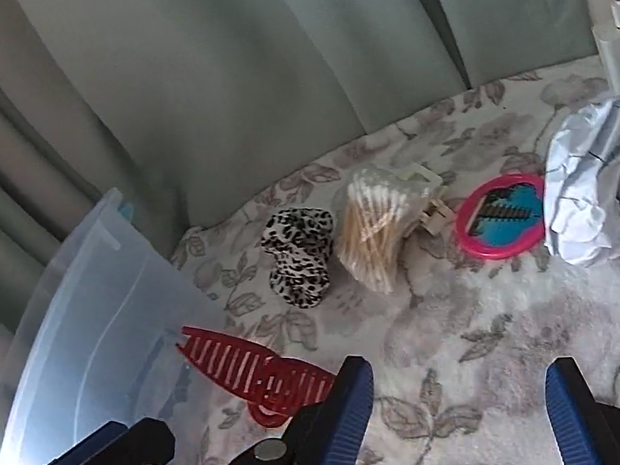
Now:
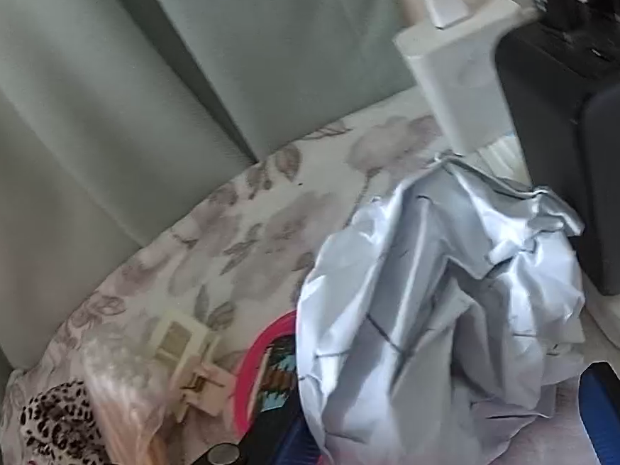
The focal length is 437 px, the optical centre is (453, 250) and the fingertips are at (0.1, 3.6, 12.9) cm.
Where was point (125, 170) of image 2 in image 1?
[374, 75]
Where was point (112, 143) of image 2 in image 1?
[371, 55]
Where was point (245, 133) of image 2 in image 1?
[467, 67]
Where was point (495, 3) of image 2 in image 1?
out of view
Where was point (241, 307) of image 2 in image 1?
[460, 174]
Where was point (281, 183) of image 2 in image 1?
[488, 105]
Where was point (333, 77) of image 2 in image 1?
[534, 41]
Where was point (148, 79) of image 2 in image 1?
[413, 16]
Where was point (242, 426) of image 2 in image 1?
[460, 237]
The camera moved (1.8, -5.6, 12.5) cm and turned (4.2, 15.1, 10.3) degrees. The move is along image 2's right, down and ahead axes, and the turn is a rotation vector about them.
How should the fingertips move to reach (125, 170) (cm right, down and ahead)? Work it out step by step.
In image 1: (374, 75)
Lens distortion: too large to triangulate
Depth by eye ≈ 21.0 cm
Right of the camera ≈ -20.3 cm
Down from the camera ≈ -5.0 cm
Offset = (right, down, depth) − fingertips = (-20.3, -5.0, 21.0) − (0.1, 3.6, 12.9) = (-20.4, -8.6, 8.1) cm
Would the fingertips close on that exact spot? no
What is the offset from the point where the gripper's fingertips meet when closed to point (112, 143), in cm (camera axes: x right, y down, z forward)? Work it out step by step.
In image 1: (371, 55)
Lens distortion: too large to triangulate
Depth by eye ≈ 19.3 cm
Right of the camera ≈ -20.1 cm
Down from the camera ≈ -6.3 cm
Offset = (right, down, depth) − fingertips = (-20.1, -6.3, 19.3) − (0.1, 3.6, 12.9) = (-20.2, -9.9, 6.4) cm
Would the fingertips close on that exact spot? no
